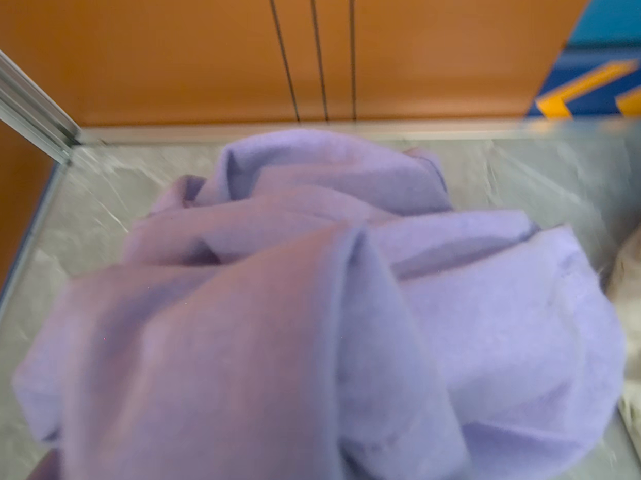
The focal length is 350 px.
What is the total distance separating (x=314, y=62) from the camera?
0.362m

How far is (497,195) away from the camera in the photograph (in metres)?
0.360

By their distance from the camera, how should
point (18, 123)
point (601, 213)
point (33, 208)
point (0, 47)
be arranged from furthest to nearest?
point (33, 208) > point (18, 123) > point (0, 47) > point (601, 213)

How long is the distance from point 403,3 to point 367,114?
0.138m

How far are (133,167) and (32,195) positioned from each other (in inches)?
6.30

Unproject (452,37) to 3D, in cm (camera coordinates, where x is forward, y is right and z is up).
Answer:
(32.6, 12.7, 18.4)

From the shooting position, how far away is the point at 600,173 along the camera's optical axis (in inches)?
13.98

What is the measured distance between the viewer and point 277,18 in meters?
0.321

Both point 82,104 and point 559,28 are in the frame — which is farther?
point 82,104

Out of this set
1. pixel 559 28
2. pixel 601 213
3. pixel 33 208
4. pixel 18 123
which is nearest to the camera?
pixel 559 28

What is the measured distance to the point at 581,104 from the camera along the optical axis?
1.279 ft

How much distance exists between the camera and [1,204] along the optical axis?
422 millimetres

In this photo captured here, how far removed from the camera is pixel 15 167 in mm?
437

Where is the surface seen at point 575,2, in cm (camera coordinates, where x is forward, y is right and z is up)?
(28.9, 21.9, 19.2)

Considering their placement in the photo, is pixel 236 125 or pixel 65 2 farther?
pixel 236 125

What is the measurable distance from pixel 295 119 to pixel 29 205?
0.370m

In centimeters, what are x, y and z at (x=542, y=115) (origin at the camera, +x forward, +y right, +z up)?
(40.8, 26.4, 14.0)

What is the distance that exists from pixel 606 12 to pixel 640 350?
0.266m

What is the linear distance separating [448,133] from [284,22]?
0.213 metres

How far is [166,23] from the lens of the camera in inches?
13.10

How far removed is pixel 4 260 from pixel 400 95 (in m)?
0.519

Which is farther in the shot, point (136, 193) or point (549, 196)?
point (136, 193)

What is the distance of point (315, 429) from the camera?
5.8 cm
